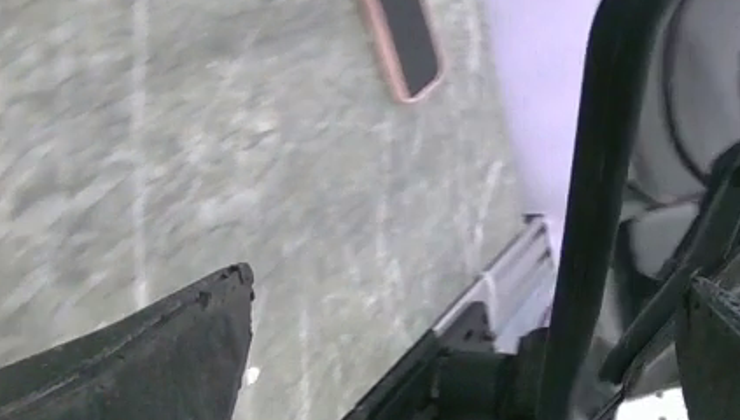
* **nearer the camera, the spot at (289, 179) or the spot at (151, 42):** the spot at (151, 42)
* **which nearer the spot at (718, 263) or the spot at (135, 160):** the spot at (718, 263)
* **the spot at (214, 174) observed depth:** 0.445 meters
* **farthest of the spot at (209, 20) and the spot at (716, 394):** the spot at (209, 20)
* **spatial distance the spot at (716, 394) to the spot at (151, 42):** 0.363 meters
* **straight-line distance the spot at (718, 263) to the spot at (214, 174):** 0.302 meters
